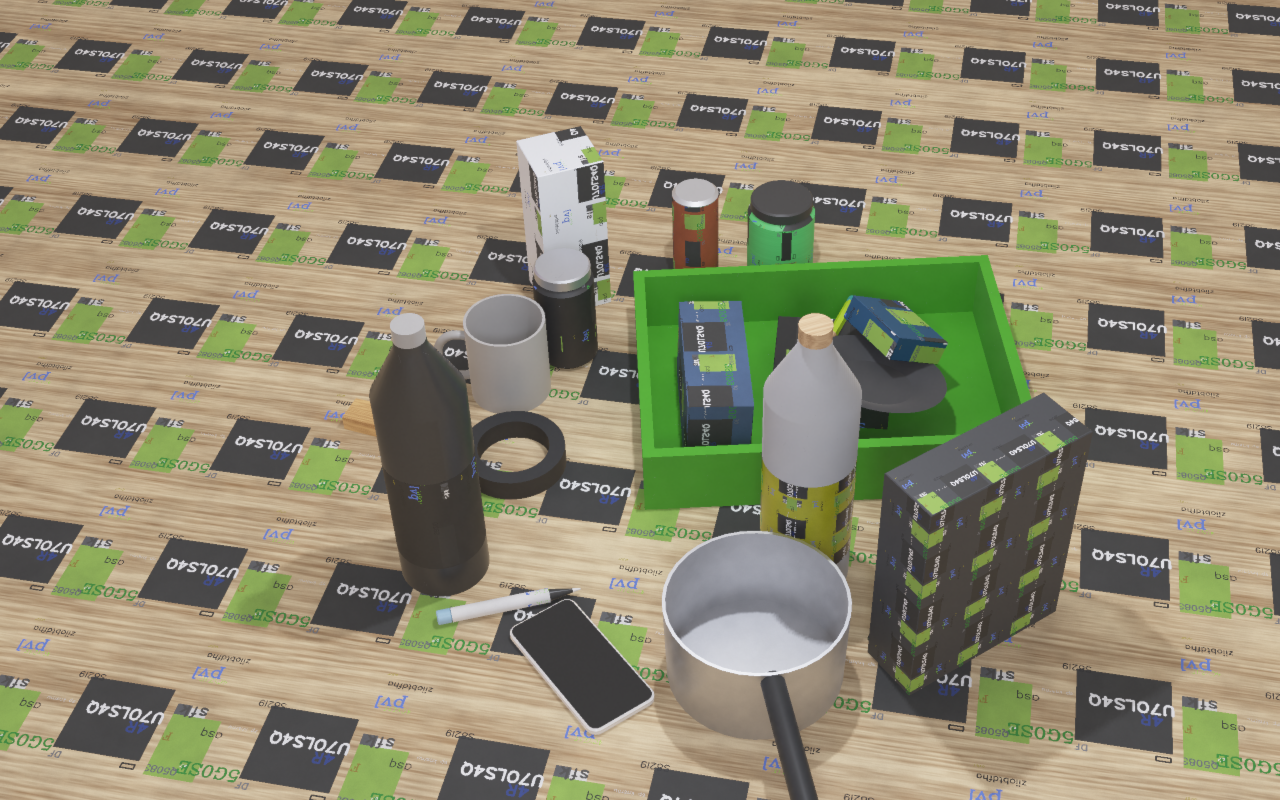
Q: From the camera, how far is the box at column 565, row 201?
A: Along the camera's viewing axis, the box at column 565, row 201 is 186 cm out.
Q: Work out which of the phone at column 582, row 666 and the can at column 695, row 224 is closer to the camera.
A: Weighing the phone at column 582, row 666 against the can at column 695, row 224 for camera distance, the nearer is the phone.
Q: Does the marker at column 501, row 604 lie farther from the camera than the spot at column 798, row 31?
A: no
Q: I'd like the distance from the camera to the spot at column 808, row 223.
A: Looking through the camera, the spot at column 808, row 223 is about 192 cm away.
Q: Is the spot at column 888, row 72 in excess of 470 cm from the lens?
A: no
Q: For the spot at column 890, row 432 and the spot at column 1059, row 154, whose distance to the camera is larger?
A: From the camera's viewpoint, the farther of the spot at column 890, row 432 and the spot at column 1059, row 154 is the spot at column 1059, row 154.
